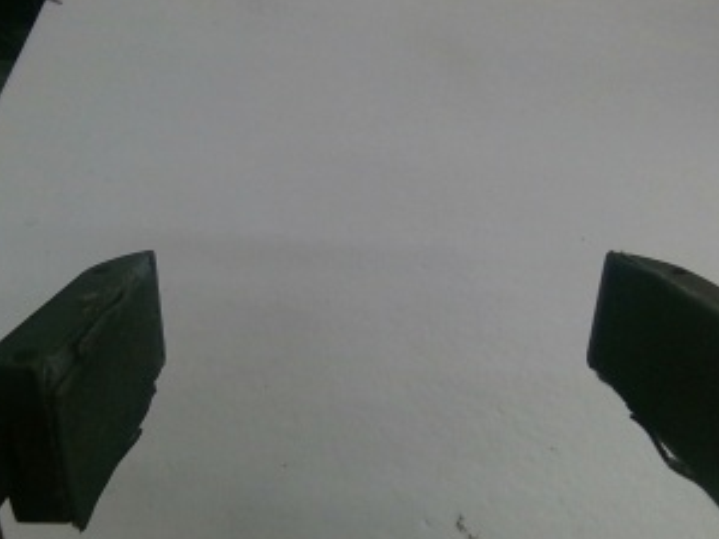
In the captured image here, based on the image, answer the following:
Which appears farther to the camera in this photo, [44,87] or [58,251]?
[44,87]

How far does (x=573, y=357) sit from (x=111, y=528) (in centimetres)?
15.3

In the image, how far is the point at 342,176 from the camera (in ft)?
0.720

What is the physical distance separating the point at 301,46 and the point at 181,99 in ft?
0.251

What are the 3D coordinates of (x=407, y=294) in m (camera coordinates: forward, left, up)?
(0.189, -0.017, -0.009)

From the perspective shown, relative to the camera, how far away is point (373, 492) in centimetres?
14.7

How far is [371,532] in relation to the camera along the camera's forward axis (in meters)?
0.141

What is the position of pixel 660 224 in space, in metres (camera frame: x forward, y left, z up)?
(0.238, -0.131, 0.020)

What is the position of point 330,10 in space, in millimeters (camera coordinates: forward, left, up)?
(302, 17, 151)

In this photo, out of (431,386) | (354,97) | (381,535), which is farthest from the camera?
(354,97)

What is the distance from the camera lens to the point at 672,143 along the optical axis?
28.3 cm

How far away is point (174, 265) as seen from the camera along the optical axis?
180 millimetres

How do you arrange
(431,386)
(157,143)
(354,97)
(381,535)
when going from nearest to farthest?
(381,535) → (431,386) → (157,143) → (354,97)

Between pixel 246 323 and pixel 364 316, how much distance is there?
40 mm

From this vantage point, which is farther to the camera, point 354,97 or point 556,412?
point 354,97

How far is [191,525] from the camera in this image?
134mm

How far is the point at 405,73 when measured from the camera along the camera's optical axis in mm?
276

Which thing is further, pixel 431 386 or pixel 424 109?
pixel 424 109

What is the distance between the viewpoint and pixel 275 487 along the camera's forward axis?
144mm

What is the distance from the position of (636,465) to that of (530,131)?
6.43 inches

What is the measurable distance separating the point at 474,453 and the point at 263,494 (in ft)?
0.208

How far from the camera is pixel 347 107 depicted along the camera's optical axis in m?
0.248

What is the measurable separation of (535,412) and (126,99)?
0.209 m
